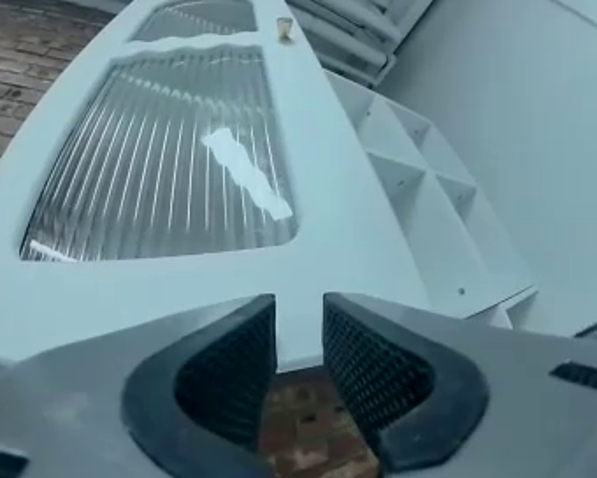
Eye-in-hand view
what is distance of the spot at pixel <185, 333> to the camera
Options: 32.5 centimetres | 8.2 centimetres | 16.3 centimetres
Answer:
8.2 centimetres
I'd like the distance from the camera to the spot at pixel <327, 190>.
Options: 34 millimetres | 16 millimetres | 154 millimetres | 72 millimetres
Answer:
154 millimetres
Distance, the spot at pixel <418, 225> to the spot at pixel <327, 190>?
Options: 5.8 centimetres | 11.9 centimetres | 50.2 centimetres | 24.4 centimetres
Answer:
50.2 centimetres
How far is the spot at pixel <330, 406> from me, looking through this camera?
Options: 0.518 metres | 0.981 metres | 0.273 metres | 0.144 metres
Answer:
0.518 metres
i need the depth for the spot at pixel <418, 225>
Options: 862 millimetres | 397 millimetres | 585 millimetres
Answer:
585 millimetres
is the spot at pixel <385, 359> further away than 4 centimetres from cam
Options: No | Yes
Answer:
Yes
